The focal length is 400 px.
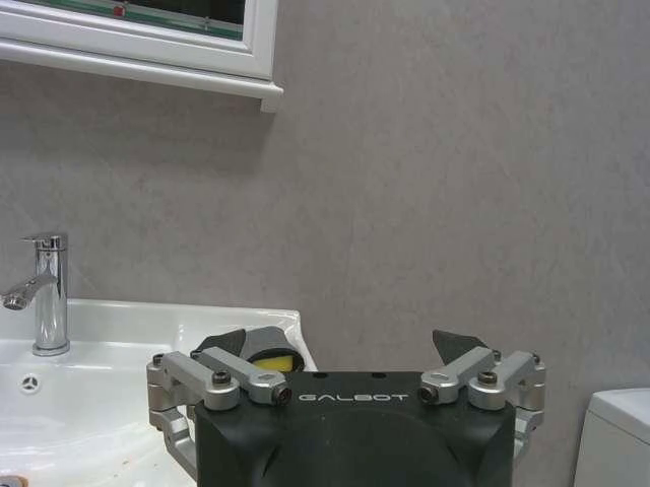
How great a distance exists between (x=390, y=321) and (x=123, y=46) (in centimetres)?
66.3

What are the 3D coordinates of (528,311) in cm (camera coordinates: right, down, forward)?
(46.2, 14.4, 86.8)

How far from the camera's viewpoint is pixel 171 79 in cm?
58.8

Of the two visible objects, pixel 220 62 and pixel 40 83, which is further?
pixel 40 83

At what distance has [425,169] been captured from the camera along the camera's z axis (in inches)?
31.12

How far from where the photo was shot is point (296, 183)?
74.7cm

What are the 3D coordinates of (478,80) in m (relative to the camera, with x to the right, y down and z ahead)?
(0.321, -0.334, 0.790)

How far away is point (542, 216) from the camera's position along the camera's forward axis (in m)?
0.849

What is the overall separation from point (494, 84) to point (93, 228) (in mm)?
813

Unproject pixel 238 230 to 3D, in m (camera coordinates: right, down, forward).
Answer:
(-0.150, -0.029, 0.736)

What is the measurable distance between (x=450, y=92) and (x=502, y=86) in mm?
115

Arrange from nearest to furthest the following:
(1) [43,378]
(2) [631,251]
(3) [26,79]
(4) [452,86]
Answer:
(1) [43,378] → (3) [26,79] → (4) [452,86] → (2) [631,251]

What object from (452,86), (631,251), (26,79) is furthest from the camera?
(631,251)

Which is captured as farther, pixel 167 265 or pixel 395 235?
pixel 395 235

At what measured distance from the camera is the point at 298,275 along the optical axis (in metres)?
0.767

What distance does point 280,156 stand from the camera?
736mm

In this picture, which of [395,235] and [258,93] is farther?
[395,235]

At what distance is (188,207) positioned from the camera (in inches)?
28.15

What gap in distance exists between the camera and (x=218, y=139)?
71.3 cm

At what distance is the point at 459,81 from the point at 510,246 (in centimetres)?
35.7

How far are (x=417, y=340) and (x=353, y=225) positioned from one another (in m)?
0.280

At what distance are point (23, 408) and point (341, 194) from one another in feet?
2.002

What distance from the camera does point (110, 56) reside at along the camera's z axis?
570mm
